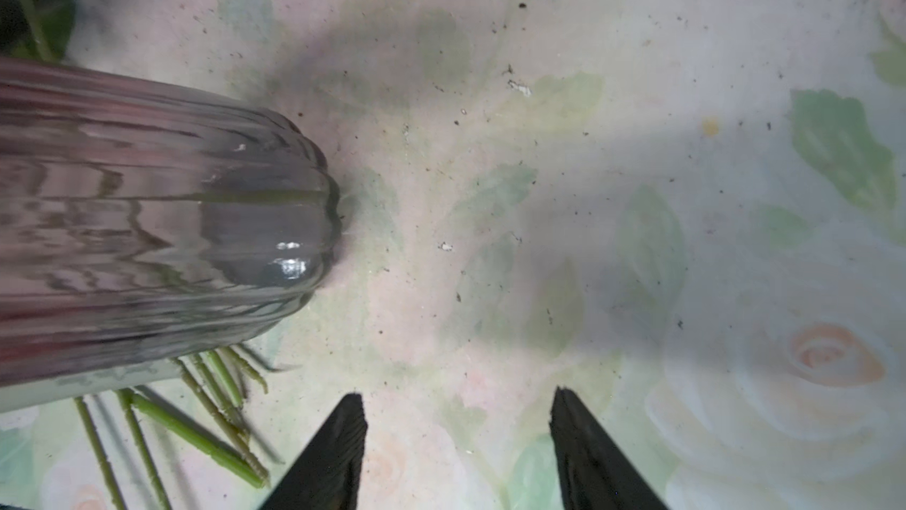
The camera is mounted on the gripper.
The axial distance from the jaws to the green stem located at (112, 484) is 5.3 cm.
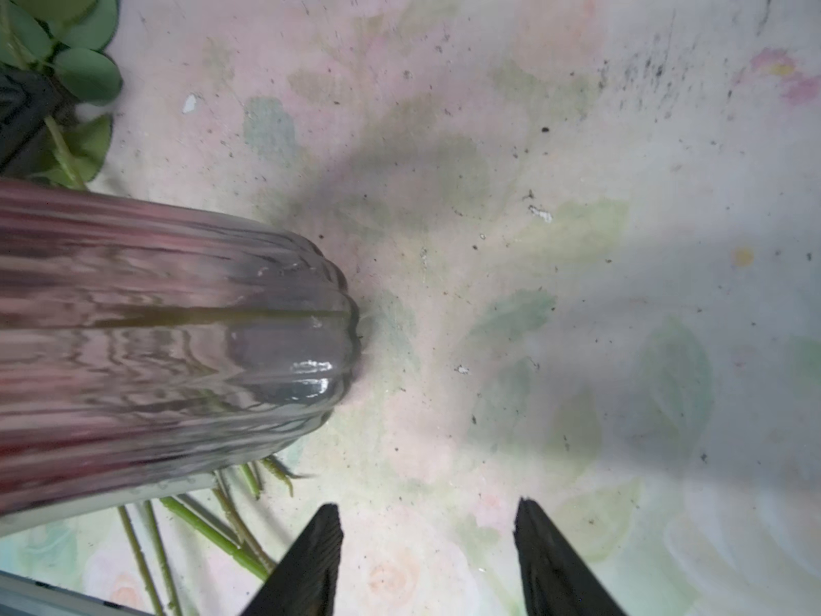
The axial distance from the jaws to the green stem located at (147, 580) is 6.2 cm.
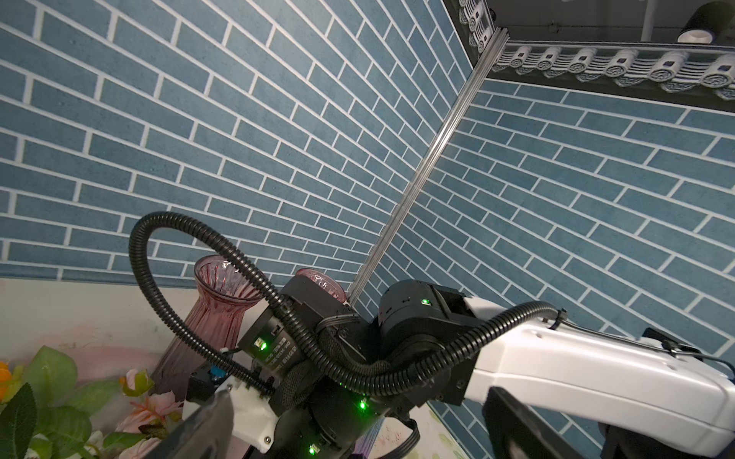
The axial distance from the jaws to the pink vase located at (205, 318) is 21.0 cm.
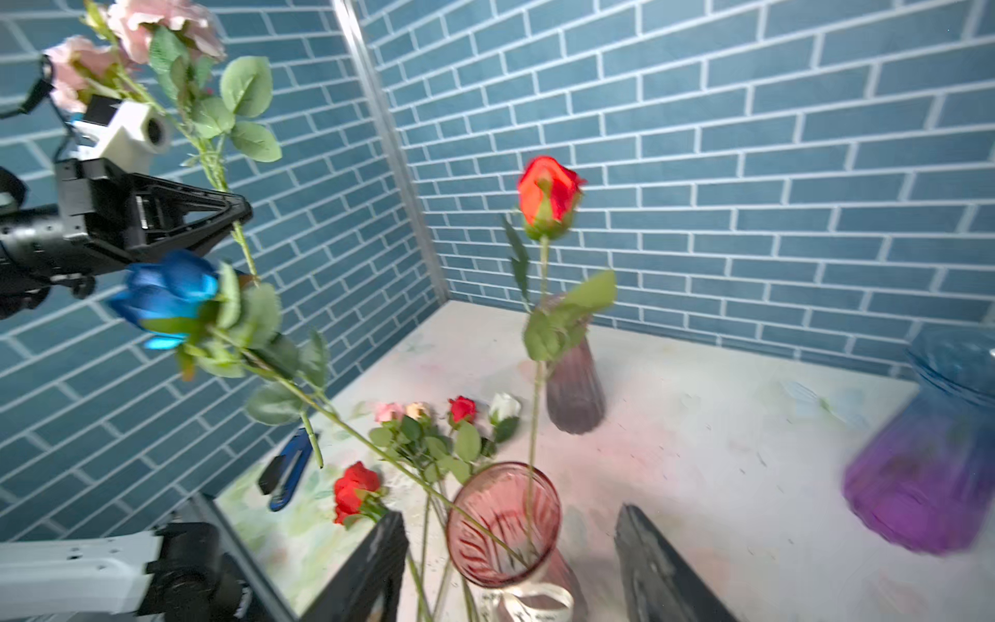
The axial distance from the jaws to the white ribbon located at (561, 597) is 9.9 cm.
